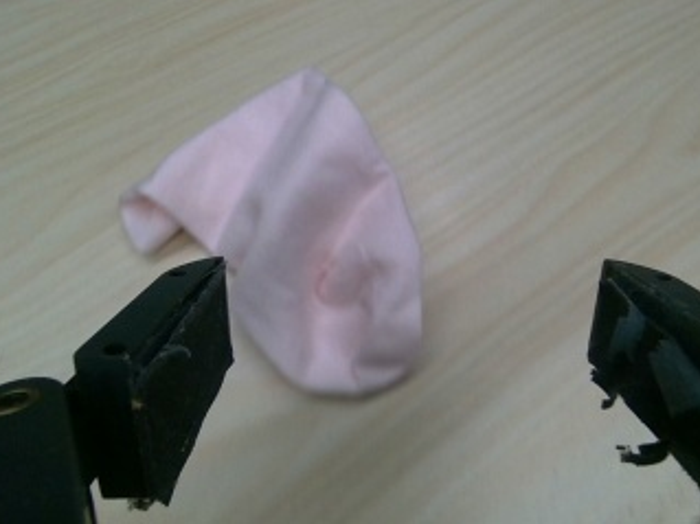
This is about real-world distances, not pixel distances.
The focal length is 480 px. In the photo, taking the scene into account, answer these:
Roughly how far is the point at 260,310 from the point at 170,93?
11.7 centimetres

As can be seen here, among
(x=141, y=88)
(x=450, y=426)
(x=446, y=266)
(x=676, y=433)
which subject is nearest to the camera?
(x=676, y=433)

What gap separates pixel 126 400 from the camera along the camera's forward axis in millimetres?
67

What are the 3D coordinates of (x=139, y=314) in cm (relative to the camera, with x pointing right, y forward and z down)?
(-3.3, 7.6, 0.8)

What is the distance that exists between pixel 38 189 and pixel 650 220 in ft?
0.856

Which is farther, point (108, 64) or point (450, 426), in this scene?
point (108, 64)

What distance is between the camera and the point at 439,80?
0.228m

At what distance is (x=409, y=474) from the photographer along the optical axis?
161 mm

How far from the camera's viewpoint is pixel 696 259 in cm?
19.1

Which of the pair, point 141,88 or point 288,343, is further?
point 141,88

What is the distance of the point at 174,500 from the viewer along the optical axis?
16.0 cm

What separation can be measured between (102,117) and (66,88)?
0.025 m

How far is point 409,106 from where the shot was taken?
22.2 cm

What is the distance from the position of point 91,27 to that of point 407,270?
0.202 m

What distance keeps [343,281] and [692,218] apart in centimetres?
15.3

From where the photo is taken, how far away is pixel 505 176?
0.678ft

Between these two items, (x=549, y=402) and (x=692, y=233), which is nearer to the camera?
(x=549, y=402)

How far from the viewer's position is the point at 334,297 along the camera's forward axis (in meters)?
0.184

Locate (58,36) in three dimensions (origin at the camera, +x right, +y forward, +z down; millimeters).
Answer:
(-144, 239, -111)

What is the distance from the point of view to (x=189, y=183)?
19.4cm

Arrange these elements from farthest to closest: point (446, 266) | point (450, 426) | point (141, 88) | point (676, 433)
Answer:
1. point (141, 88)
2. point (446, 266)
3. point (450, 426)
4. point (676, 433)

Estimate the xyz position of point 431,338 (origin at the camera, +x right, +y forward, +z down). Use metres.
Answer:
(0.031, 0.179, 0.029)

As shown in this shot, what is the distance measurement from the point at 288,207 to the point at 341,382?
68 mm
